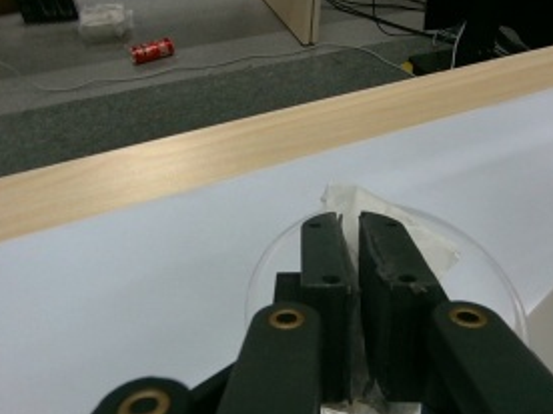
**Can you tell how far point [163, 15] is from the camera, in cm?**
177.4 centimeters

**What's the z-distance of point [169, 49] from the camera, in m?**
1.557 meters

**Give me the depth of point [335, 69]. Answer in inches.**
59.9 inches

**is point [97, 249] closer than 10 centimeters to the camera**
no

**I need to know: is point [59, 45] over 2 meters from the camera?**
no

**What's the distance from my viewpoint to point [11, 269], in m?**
0.227 meters

